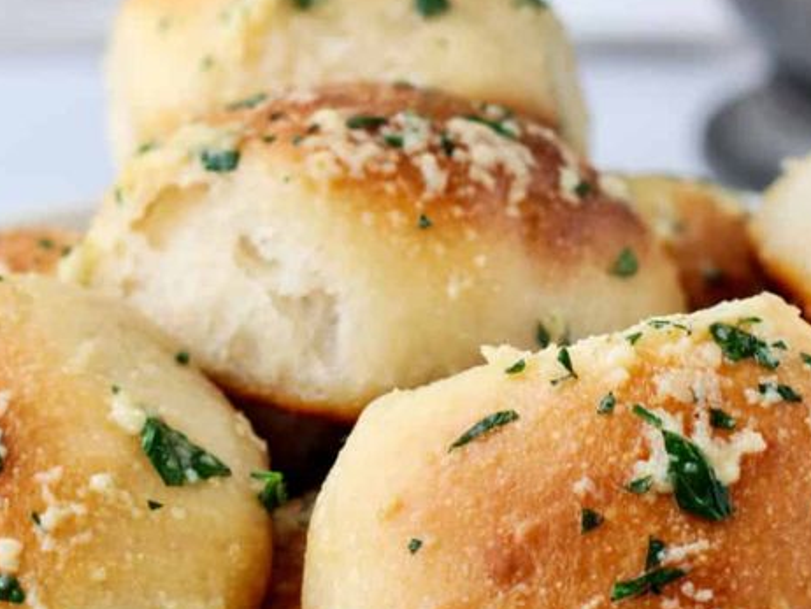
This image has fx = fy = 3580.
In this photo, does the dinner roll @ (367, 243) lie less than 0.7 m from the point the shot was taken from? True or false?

True

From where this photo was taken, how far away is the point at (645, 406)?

Approximately 0.415 m

